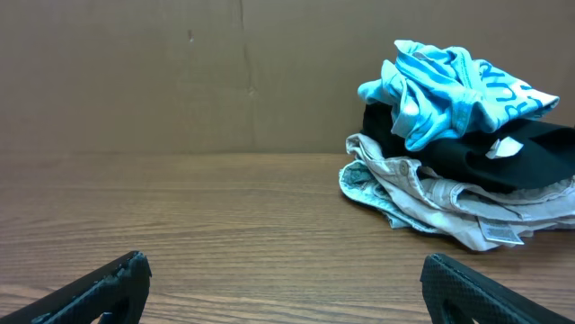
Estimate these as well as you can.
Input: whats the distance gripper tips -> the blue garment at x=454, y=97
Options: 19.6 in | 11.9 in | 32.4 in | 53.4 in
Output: 11.9 in
